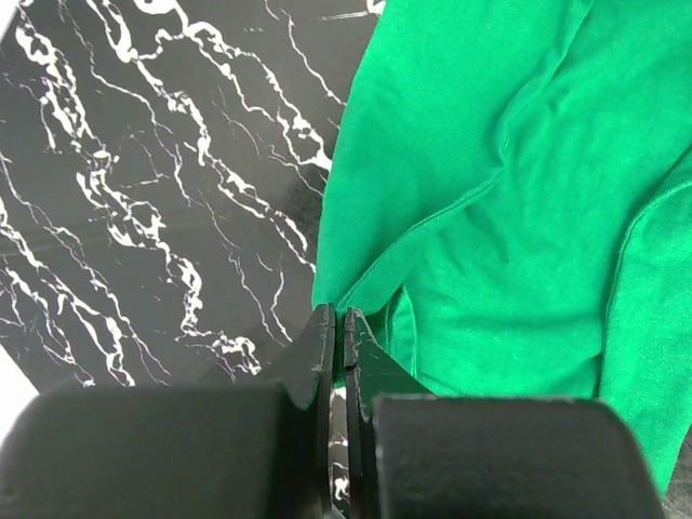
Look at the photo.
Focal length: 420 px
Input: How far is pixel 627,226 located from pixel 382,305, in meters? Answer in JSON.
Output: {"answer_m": 0.15}
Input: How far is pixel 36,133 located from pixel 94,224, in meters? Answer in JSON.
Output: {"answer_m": 0.10}
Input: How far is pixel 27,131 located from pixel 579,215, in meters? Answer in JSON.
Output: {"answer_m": 0.45}
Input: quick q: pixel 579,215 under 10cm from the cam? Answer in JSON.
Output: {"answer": false}
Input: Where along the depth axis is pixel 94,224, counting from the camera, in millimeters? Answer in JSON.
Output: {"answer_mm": 368}
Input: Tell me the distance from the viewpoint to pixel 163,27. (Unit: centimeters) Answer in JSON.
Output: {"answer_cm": 31}
